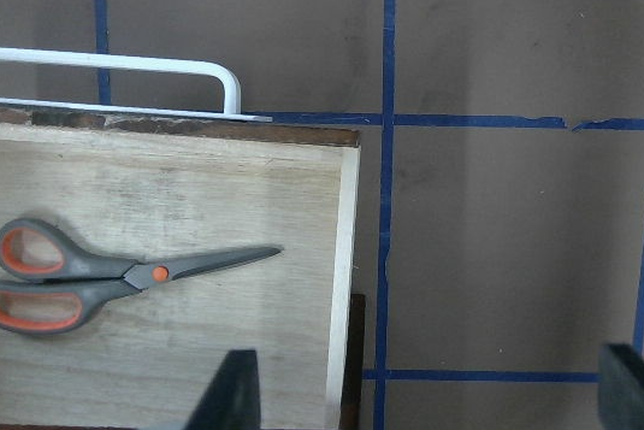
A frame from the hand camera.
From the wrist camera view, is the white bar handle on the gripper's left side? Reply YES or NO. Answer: YES
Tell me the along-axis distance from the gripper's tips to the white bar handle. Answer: 184 millimeters
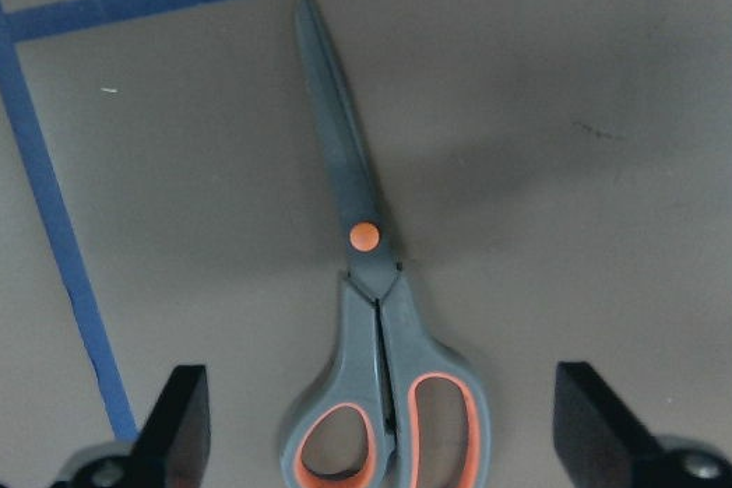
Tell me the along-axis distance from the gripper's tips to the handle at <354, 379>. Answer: 72 millimeters
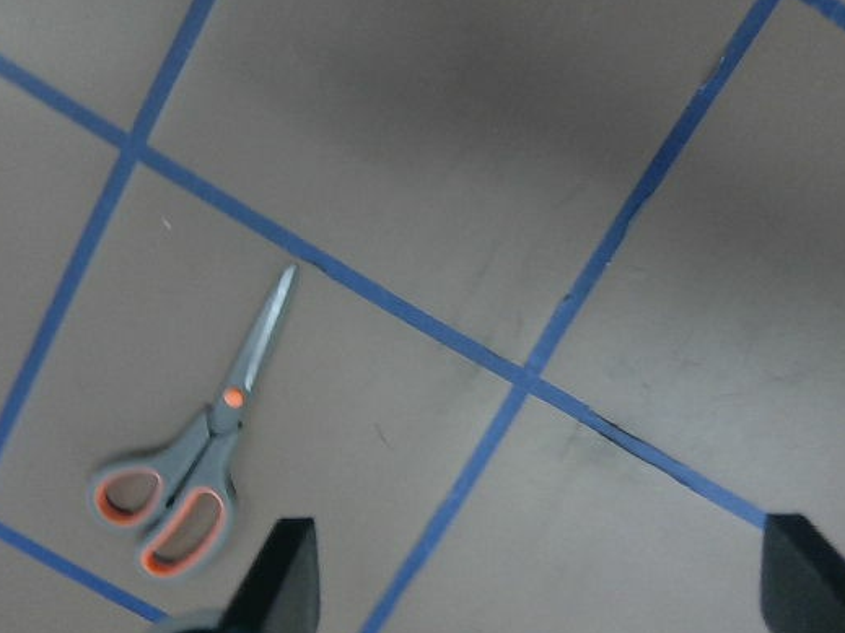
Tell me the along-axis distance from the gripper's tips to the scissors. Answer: 261 millimeters
